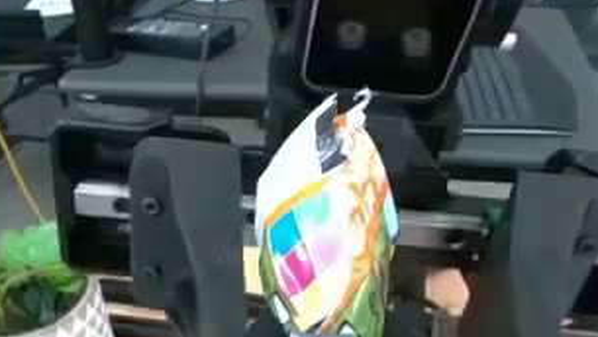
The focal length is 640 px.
What is the distance between the camera and the point at column 548, row 273?
0.167 m
What is the distance between the camera and the upright granola bar at pixel column 324, row 245?
0.080 m
What is the distance between the camera and the point at column 244, row 102?
0.870 m
What is the distance between the camera and the point at column 418, row 122?
0.207 m
What is the distance between the camera and the point at column 304, row 61?
0.198 m
What is the distance between the camera and the point at column 406, row 161?
0.200 m
